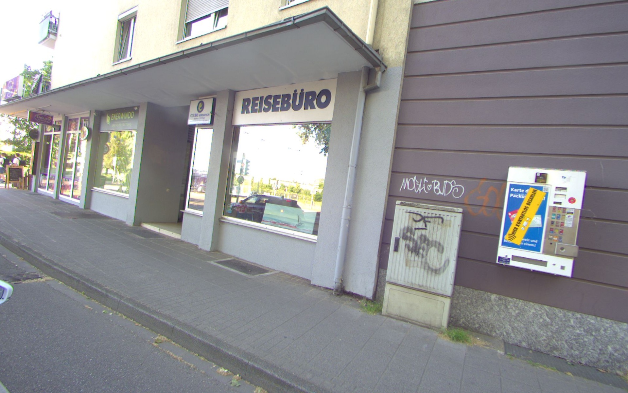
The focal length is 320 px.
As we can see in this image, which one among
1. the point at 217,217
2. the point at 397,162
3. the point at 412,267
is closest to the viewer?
the point at 412,267

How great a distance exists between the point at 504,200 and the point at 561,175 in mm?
598

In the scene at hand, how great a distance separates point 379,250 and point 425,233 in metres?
0.72

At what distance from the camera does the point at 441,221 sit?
3.73 m

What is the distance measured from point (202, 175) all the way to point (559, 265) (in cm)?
638

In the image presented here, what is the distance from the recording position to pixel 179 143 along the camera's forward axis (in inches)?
363

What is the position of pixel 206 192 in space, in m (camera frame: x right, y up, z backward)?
(-2.26, 0.25, -6.67)

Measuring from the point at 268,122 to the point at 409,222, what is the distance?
3.26 meters

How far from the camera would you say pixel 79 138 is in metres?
11.7

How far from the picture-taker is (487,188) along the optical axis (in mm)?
3829

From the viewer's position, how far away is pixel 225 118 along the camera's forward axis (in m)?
6.44

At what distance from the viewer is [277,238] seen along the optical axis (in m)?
5.63

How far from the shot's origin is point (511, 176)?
11.4 feet

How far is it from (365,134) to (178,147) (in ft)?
21.7

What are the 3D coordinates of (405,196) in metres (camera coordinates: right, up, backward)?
(1.19, 0.11, -4.24)

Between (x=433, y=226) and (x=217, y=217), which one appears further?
(x=217, y=217)

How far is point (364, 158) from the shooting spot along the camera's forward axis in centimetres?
451

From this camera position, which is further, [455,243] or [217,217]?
[217,217]

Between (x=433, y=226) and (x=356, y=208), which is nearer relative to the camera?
(x=433, y=226)

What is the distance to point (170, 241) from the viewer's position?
717 cm

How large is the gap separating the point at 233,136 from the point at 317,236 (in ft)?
9.25

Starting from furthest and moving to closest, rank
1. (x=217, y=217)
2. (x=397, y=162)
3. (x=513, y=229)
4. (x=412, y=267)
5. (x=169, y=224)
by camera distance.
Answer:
(x=169, y=224) → (x=217, y=217) → (x=397, y=162) → (x=412, y=267) → (x=513, y=229)

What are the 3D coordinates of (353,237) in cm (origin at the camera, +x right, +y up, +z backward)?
(53, -44, -455)
